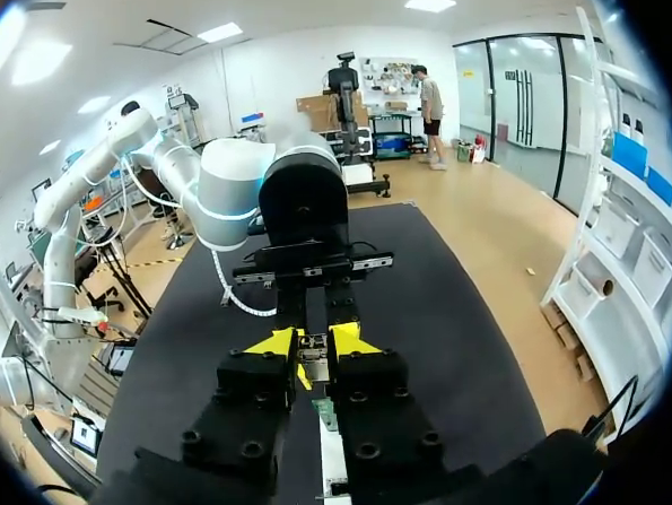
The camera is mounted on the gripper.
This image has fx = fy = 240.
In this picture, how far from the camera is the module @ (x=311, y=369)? 12 cm.
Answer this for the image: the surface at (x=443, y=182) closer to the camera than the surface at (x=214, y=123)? Yes.
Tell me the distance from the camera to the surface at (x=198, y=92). 268 cm.
